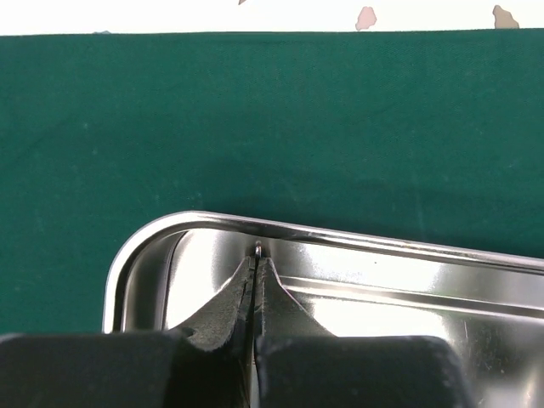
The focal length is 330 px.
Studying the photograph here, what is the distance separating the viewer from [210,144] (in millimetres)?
146

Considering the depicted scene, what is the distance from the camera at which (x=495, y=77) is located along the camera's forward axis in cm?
14.7

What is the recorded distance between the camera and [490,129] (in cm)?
14.9

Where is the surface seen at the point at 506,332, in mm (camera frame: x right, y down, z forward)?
(110, 60, 157)

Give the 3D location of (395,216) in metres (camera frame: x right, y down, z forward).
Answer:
(0.054, 0.004, 0.152)

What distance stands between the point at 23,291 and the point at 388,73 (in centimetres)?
19.1

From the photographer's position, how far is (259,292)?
10.1 centimetres

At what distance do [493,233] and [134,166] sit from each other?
0.168 meters

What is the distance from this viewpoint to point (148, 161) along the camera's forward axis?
0.478 feet

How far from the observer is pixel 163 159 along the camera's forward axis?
14.6cm

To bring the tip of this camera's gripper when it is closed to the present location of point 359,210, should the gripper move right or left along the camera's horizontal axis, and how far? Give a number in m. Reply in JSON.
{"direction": "right", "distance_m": 0.045}

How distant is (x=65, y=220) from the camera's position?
0.147m

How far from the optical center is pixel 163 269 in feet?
0.487

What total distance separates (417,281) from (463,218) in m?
0.037

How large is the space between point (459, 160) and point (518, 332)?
0.290 feet

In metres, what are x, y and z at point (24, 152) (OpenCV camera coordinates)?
(-0.111, -0.024, 0.143)

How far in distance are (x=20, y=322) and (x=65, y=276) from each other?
30mm

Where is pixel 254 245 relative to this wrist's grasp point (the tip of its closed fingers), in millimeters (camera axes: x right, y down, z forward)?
(-2, -7, 1)

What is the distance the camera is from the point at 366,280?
152mm

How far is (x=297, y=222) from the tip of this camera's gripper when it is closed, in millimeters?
24

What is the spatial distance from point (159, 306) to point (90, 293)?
0.033 metres

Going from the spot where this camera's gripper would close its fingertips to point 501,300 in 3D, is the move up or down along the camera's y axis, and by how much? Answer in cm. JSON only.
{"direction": "down", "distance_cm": 2.0}
